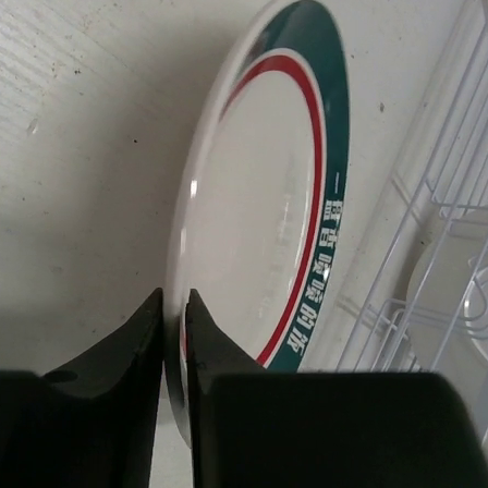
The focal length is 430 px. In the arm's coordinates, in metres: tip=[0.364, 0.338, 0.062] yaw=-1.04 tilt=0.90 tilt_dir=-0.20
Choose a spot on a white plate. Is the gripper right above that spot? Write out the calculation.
White plate: pixel (259, 208)
Spot straight below the gripper: (109, 268)
Error right in the image ≈ 0.088 m
Error up in the image ≈ 0.018 m
Image right, in the arm's axes = (cos(yaw), sin(yaw)) = (cos(-1.04), sin(-1.04)) = (0.506, -0.862)
Image up, in the arm's axes = (-sin(yaw), cos(yaw)) = (0.862, 0.506)
Move = error right · image right + error up · image up = 0.088 · (0.506, -0.862) + 0.018 · (0.862, 0.506) = (0.060, -0.067) m
Target = tip + move = (0.364, 0.338) + (0.060, -0.067) = (0.424, 0.271) m
Distance to move = √(0.060² + (-0.067)²) = 0.090 m
Lined up (within 0.02 m)? 0.090 ≥ 0.02, so no
